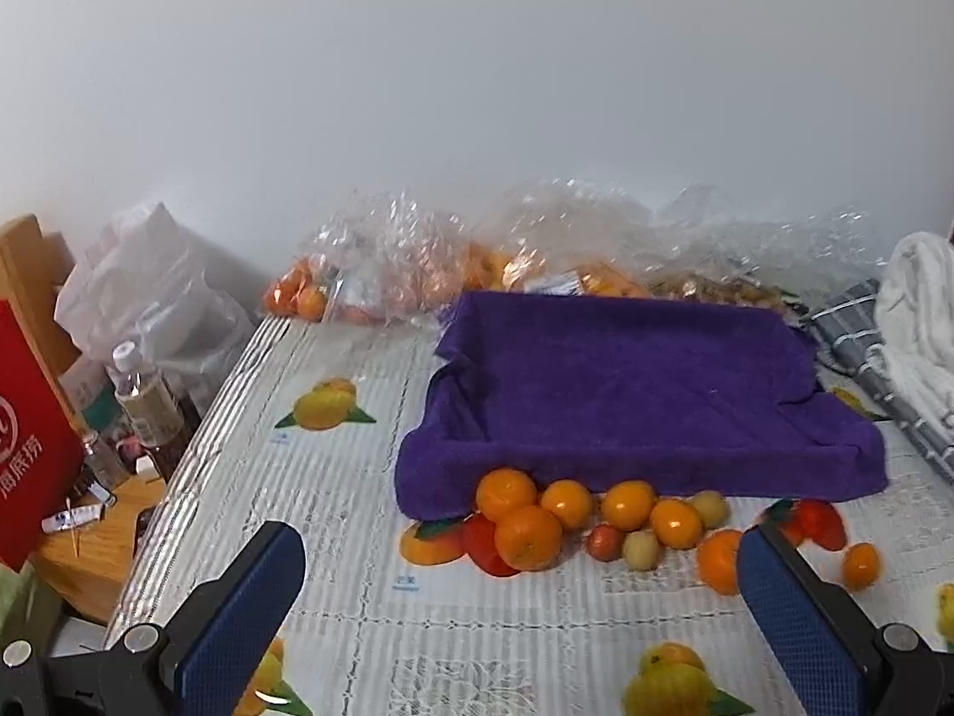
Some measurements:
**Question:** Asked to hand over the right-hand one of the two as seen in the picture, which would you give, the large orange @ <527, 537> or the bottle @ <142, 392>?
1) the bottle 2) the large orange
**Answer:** 2)

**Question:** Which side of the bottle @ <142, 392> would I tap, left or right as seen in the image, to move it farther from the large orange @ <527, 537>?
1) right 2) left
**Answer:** 1)

